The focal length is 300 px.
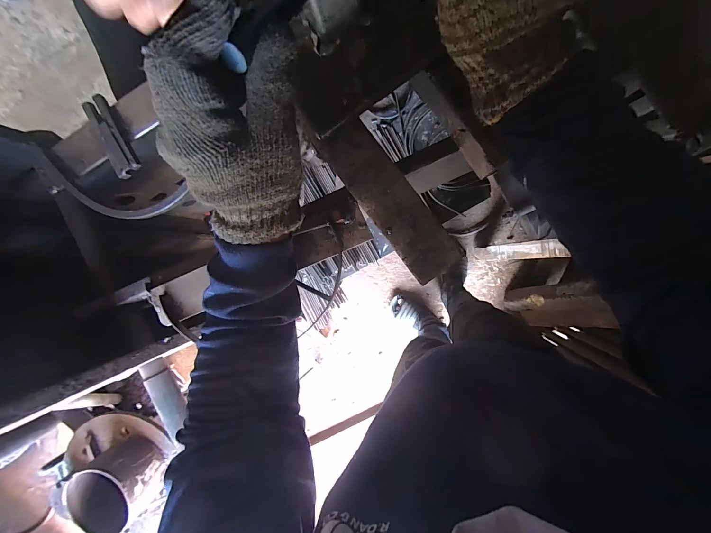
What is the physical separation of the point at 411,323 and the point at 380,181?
3.323ft

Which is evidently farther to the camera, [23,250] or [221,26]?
[23,250]

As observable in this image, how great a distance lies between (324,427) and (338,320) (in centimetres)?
49.9

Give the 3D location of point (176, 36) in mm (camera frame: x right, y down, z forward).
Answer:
(-89, -114, 150)

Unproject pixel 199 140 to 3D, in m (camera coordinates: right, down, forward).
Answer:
(-0.089, -0.072, 0.173)

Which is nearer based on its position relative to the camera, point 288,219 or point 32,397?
point 288,219

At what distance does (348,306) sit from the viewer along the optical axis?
1.331m

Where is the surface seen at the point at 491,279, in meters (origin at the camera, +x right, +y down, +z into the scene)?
(0.552, 0.051, 1.228)

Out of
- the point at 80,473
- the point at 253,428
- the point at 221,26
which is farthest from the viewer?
the point at 80,473

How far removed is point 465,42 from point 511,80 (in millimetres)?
38

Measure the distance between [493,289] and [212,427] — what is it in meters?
1.190

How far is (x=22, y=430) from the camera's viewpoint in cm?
50.3

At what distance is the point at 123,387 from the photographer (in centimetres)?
59.9

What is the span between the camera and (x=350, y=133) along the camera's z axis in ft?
0.921

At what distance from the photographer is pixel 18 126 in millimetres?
1545

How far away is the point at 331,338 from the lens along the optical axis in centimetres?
133.9

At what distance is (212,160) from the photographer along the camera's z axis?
0.182 metres

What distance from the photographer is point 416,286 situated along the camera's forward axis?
1.270m

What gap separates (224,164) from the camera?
185 millimetres

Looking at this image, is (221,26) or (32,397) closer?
(221,26)

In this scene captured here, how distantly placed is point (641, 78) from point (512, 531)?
391 millimetres

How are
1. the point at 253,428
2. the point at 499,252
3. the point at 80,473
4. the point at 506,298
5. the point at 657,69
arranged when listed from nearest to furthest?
the point at 253,428 < the point at 657,69 < the point at 80,473 < the point at 499,252 < the point at 506,298

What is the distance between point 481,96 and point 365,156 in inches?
4.33
